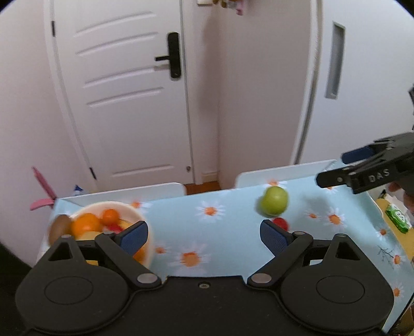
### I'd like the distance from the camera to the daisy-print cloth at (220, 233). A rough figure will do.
About 0.32 m

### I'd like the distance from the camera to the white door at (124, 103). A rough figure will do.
About 1.03 m

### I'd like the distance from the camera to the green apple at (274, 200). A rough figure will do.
About 0.31 m

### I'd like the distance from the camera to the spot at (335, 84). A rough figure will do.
About 0.35 m

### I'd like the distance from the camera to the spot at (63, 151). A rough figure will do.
About 0.97 m

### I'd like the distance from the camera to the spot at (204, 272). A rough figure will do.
About 0.26 m

